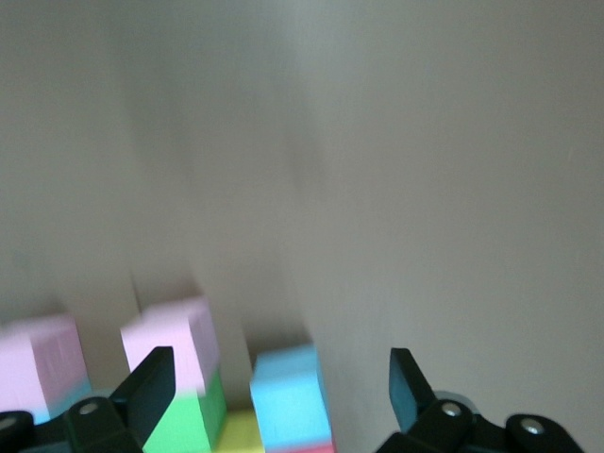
[request] As seen in the picture, which way should the gripper move horizontally to close the gap between itself and the green block located at [190, 427]?
[reply] Left.
[request] The green block located at [190, 427] is where the pink block located at [42, 367] has to end up. Which way does it move, left or right?
[reply] Right.
[request] The light blue block located at [288, 389] doesn't move. Which way, right or left, does the pink block located at [42, 367] need to travel in the image to reach it?
[reply] Right.
[request] Would the gripper fingertips undershoot the green block located at [190, 427] given a forward move of 200 mm? Return a boolean.
[reply] False
